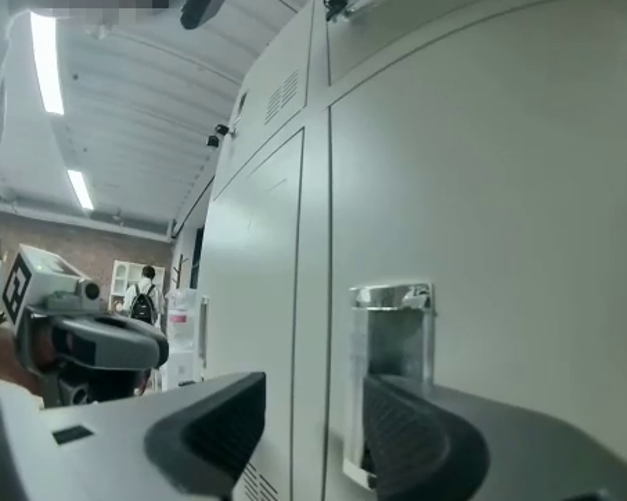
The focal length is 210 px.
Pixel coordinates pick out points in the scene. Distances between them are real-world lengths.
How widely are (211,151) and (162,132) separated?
58.1 cm

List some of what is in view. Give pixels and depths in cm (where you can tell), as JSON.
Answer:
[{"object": "grey locker doors", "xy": [526, 194]}, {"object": "chrome handle", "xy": [392, 334], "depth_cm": 9.8}]

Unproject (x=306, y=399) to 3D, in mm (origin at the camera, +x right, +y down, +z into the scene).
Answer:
(-4, 91, 110)

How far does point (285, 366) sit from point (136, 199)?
4415 millimetres

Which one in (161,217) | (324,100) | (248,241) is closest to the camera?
(324,100)

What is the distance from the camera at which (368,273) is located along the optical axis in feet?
0.321

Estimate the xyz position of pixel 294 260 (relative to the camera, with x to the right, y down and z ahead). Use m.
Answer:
(-0.014, 0.007, 0.146)

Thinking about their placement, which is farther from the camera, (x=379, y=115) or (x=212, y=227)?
(x=212, y=227)

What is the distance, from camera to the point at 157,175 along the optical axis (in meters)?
2.489

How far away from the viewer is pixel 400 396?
0.228 feet

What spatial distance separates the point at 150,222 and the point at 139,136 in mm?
2663

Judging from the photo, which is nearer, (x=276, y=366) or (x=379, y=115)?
(x=379, y=115)

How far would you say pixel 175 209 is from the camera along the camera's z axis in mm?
3539

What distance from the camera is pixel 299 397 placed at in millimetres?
114

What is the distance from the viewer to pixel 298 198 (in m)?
0.159

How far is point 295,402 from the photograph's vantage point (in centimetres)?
11.5

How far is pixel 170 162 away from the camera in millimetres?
2301

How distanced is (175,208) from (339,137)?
14.119 feet
